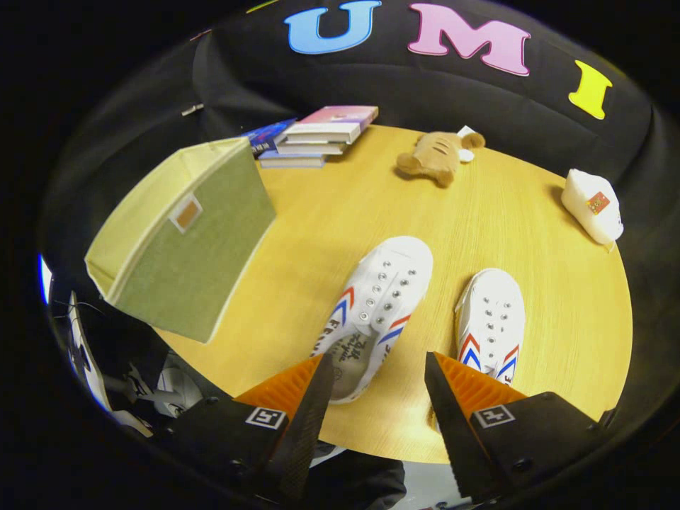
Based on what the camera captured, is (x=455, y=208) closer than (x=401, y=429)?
No

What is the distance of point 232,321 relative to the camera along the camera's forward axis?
0.961 feet

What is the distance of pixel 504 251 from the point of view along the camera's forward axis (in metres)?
0.29

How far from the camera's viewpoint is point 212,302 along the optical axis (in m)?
0.28

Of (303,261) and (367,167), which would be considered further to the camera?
(367,167)

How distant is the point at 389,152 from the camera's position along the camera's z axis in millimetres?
506

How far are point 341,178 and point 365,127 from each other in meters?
0.17

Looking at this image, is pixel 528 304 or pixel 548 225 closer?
pixel 528 304

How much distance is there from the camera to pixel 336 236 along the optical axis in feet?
1.18

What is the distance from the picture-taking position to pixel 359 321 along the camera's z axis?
0.22 m

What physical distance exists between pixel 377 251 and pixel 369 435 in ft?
0.82

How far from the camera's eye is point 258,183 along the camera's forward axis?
0.32 meters

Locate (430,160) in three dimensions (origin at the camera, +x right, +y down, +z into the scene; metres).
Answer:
(0.160, -0.207, 0.378)

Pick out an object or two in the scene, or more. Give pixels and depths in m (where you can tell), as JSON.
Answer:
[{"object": "white pouch", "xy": [593, 205]}, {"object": "green fabric storage box", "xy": [185, 241], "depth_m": 0.223}, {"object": "round wooden table", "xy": [504, 212], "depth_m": 0.338}, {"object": "brown plush toy", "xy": [439, 157], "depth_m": 0.377}]

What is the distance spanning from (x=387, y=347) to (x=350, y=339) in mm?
37

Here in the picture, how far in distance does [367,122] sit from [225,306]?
0.55 metres

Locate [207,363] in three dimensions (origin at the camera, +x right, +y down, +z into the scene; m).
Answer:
(-0.201, 0.170, 0.259)

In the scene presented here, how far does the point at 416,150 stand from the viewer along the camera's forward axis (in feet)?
1.31
